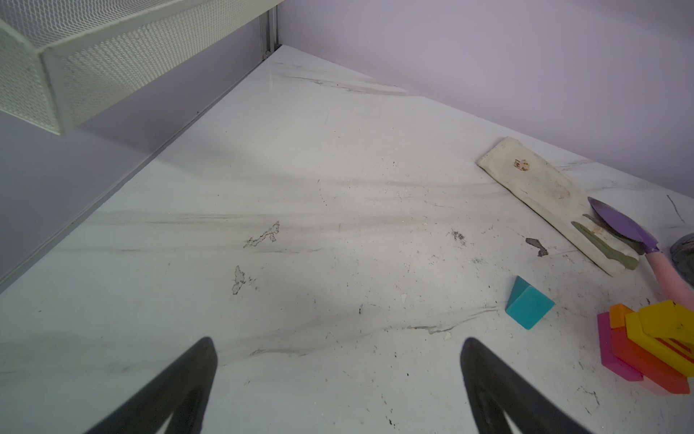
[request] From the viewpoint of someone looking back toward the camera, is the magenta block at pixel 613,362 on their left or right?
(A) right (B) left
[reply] B
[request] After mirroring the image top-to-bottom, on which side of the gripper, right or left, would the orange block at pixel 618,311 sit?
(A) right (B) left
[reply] A
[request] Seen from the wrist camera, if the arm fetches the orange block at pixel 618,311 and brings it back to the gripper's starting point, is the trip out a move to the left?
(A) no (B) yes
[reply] A
